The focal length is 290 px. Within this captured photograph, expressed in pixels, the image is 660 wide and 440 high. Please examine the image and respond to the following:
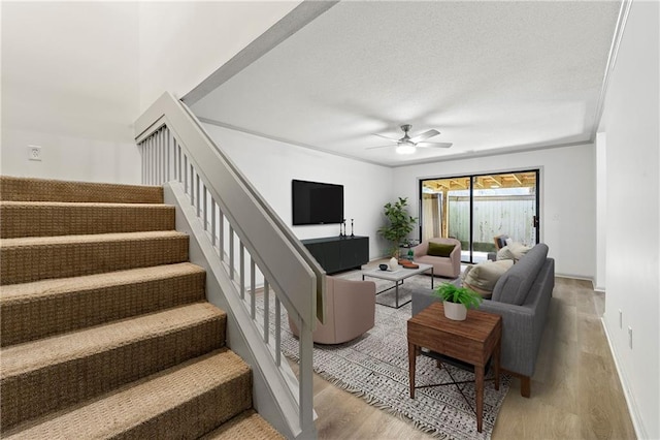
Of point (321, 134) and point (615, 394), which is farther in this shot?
point (321, 134)

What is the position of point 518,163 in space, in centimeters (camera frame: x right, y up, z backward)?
(374, 112, -579)

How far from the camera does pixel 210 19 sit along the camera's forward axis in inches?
79.3

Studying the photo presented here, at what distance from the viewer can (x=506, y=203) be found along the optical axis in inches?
241

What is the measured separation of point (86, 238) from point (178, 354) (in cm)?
89

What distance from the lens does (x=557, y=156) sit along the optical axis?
538 cm

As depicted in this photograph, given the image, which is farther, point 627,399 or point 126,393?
point 627,399

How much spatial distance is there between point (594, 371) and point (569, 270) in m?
3.85

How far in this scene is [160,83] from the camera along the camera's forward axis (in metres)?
2.66

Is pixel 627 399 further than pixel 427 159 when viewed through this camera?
No

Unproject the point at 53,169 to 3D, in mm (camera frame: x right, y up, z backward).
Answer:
(-2378, 430, -2502)

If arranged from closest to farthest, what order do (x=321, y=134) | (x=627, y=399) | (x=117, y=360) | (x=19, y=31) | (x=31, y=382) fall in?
(x=31, y=382)
(x=117, y=360)
(x=627, y=399)
(x=19, y=31)
(x=321, y=134)

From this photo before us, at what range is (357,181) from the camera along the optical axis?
6602 millimetres

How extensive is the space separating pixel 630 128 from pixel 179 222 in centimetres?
296

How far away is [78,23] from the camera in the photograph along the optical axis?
2.54 meters

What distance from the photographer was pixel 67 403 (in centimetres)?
106

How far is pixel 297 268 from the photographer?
1057 mm

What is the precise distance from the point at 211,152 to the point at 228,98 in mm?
1984

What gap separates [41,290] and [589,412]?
2952mm

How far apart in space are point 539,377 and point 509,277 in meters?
0.77

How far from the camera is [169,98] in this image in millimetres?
2201

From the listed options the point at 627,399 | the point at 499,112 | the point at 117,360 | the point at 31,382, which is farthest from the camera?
the point at 499,112

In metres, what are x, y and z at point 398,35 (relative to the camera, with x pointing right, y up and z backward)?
(0.51, 1.36, -2.15)
